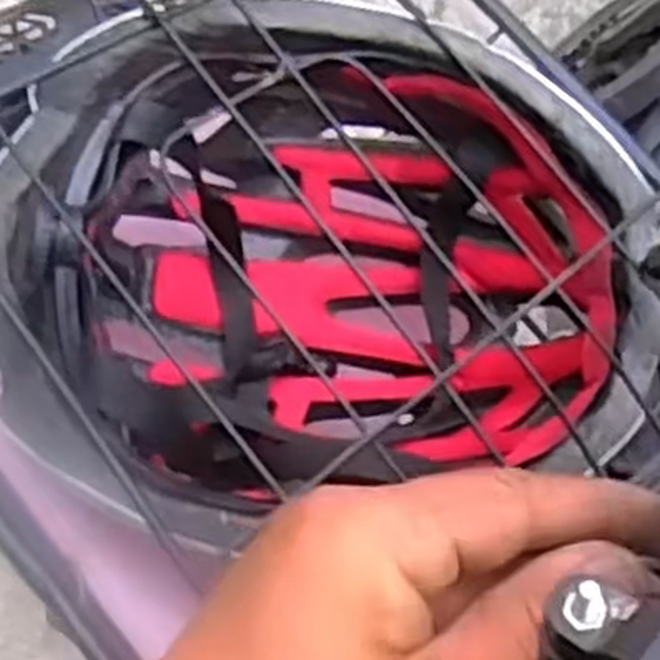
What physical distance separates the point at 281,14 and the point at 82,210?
119 mm

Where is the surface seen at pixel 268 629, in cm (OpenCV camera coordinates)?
(-1.4, 6.6, 25.2)

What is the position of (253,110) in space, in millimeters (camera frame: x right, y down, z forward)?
(-33, -95, 497)

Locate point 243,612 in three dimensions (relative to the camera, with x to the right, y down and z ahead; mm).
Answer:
(-19, 63, 256)

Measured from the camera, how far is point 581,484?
290 millimetres

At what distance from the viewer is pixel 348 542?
0.852ft

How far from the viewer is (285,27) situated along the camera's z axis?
1.420 ft

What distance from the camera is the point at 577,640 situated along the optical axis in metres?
0.217

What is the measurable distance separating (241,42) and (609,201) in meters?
0.153

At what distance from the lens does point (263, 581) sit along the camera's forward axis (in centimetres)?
25.7

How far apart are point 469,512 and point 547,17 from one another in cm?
107.6

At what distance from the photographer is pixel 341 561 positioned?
25.8 cm

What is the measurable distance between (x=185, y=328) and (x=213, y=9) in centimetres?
13.6

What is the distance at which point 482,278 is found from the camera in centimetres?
49.3

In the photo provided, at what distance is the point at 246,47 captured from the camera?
1.431 feet

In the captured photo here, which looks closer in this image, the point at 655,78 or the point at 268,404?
the point at 268,404

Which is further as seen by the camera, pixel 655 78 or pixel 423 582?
pixel 655 78

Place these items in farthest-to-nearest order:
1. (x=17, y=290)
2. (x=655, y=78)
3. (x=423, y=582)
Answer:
(x=655, y=78), (x=17, y=290), (x=423, y=582)

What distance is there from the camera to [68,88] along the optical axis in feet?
1.398

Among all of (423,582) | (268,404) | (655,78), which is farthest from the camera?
(655,78)

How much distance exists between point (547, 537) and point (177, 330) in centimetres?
24.2

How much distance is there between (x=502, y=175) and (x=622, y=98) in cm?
46.3

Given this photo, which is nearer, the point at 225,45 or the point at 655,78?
the point at 225,45
